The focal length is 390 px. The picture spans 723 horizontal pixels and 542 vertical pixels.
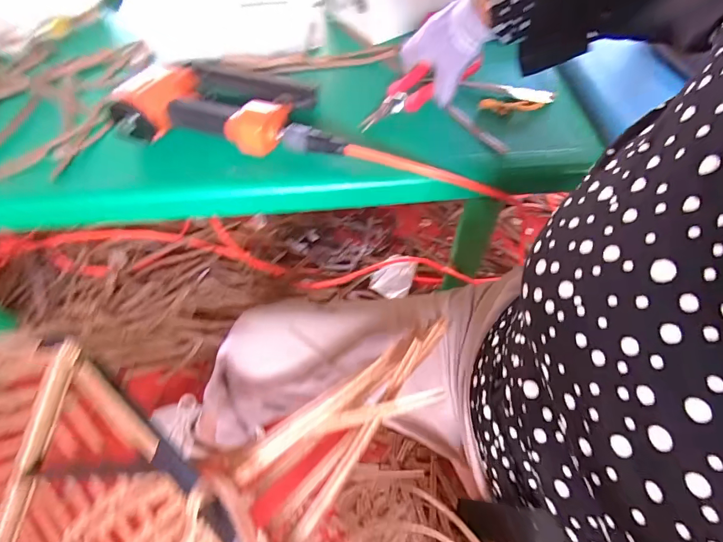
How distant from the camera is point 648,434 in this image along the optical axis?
6.23 inches

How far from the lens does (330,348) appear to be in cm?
40.9

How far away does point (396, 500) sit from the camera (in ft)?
2.168

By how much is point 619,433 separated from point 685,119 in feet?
0.471

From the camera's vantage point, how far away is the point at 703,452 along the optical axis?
0.143 meters

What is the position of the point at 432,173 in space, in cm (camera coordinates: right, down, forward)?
(8.1, -11.0, 44.0)

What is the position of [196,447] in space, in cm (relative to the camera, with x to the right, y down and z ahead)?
(-27.1, 29.2, 64.1)

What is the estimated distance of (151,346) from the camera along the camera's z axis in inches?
32.93

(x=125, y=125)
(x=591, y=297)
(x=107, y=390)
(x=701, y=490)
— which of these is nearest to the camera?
(x=701, y=490)

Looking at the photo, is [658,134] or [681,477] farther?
[658,134]

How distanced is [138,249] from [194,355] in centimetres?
36.8

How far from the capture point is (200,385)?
0.784m

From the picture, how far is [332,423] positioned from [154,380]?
60.8cm

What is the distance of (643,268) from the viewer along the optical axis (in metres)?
0.167

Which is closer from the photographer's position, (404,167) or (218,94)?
(404,167)

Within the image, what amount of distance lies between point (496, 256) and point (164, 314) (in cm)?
79.5

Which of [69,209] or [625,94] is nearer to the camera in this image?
[69,209]

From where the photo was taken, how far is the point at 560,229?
220 mm

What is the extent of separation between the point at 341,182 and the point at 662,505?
1.277 feet

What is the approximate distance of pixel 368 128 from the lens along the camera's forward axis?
0.484 metres

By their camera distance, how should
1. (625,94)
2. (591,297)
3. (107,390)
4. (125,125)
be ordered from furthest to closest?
1. (625,94)
2. (125,125)
3. (107,390)
4. (591,297)

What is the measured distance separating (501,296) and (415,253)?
1.888ft

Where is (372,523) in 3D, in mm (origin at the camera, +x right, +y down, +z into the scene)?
(18, 418, 645)
